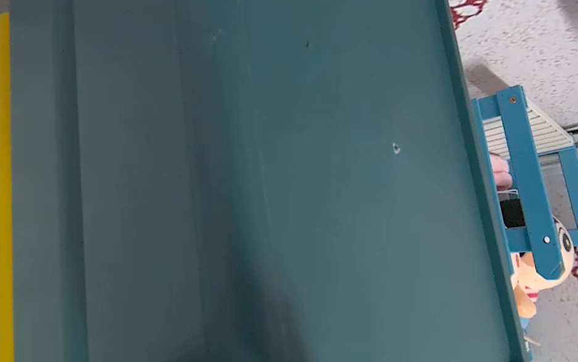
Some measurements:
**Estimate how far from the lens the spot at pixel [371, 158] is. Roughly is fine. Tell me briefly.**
It's roughly 15cm from the lens.

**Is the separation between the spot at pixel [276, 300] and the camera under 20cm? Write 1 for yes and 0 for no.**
1

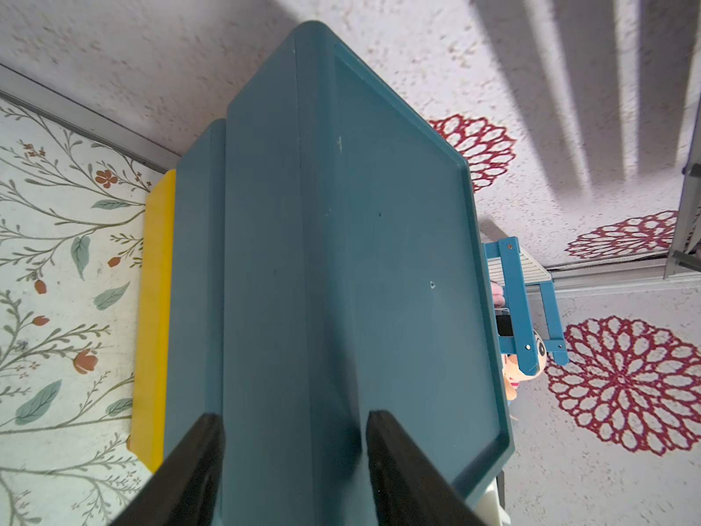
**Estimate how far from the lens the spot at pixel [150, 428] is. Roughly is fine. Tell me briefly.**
It's roughly 17cm from the lens.

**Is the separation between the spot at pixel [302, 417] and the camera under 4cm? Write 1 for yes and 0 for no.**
0

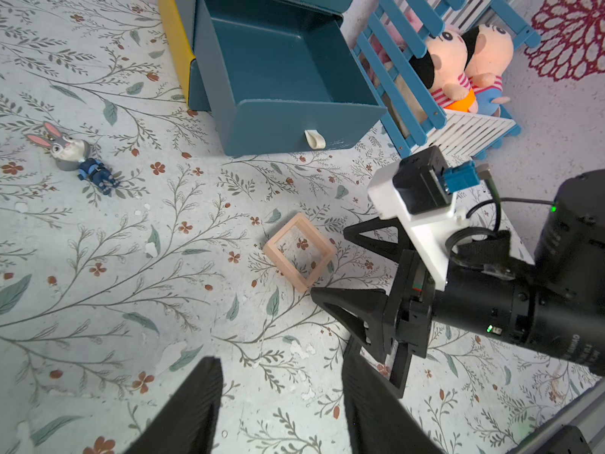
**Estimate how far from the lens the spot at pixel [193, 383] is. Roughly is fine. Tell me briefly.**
It's roughly 7cm from the lens.

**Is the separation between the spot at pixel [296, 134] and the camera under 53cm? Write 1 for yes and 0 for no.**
1

